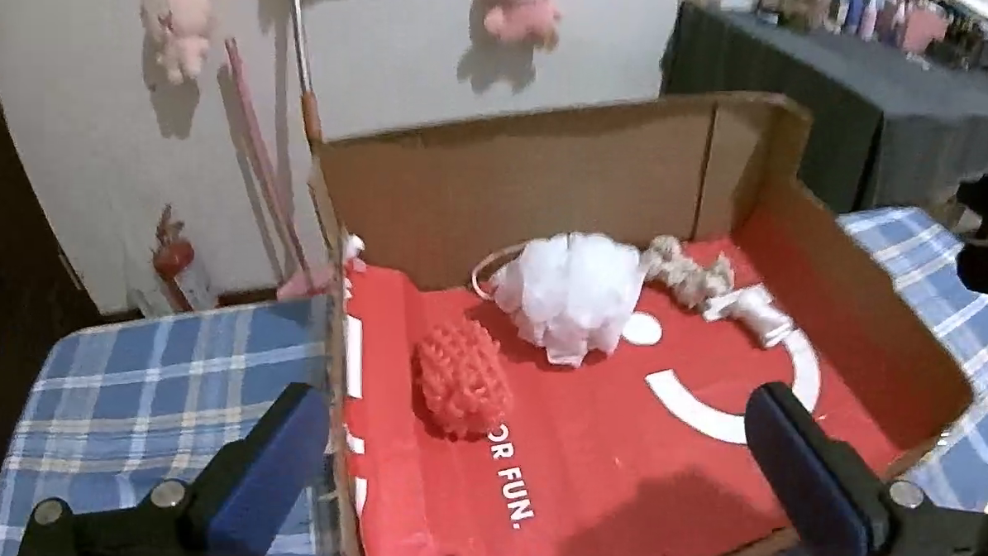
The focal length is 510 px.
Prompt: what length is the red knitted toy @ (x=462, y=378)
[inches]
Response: That's around 2.7 in.

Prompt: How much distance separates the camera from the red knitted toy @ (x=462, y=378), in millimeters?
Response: About 273 mm.

